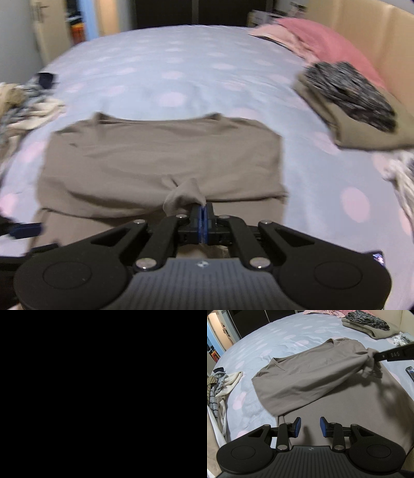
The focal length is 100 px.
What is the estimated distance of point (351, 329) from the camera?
44.8cm

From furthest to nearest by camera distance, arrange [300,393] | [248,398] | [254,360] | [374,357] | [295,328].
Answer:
[295,328], [254,360], [248,398], [300,393], [374,357]

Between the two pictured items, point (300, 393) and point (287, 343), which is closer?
point (300, 393)

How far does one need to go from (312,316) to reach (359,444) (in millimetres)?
1139

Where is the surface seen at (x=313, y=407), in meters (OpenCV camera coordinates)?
(0.005, 0.025, 0.215)

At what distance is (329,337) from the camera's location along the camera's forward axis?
0.407 metres

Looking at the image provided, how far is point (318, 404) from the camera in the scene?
21.8 centimetres

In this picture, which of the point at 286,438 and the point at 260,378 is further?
the point at 260,378

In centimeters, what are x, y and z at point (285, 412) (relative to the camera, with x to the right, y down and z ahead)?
(-5.9, 3.8, 21.4)

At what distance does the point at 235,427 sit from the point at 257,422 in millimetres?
95

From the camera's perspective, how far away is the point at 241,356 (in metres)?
0.503

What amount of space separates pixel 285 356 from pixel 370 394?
13.05 inches

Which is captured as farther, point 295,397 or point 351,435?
point 295,397

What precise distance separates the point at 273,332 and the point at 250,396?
651 millimetres

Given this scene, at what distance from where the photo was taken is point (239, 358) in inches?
19.31

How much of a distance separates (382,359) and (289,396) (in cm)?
21.4

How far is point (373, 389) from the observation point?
216 millimetres

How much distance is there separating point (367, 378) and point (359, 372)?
3.2 centimetres

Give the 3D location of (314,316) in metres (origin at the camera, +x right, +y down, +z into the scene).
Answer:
(0.038, -0.868, 0.774)

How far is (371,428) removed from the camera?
0.551ft

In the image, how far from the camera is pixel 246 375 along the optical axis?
344mm

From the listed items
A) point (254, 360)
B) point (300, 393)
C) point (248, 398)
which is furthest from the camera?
point (254, 360)

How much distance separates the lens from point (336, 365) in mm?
199
